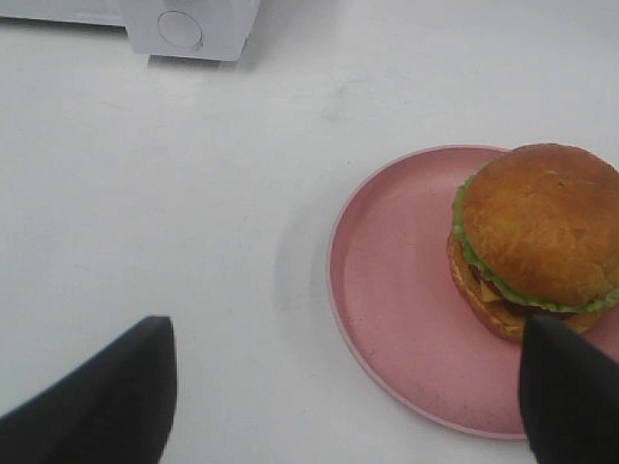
Moving straight along its axis, the tool tip reaches the level of the burger after 19.0 cm.
In this camera frame, the fingers aim at the round button located at x=179, y=30 once they move up.
From the hand's current position, the burger is to the right.
Moving straight along its axis, the tool tip reaches the level of the round button located at x=179, y=30 after 41.1 cm.
Laterally, the pink plate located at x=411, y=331 lies away from the gripper tips by 4.4 cm to the right.
With respect to the gripper tips, the lateral displacement of the round button located at x=179, y=30 is 13.1 cm to the left.
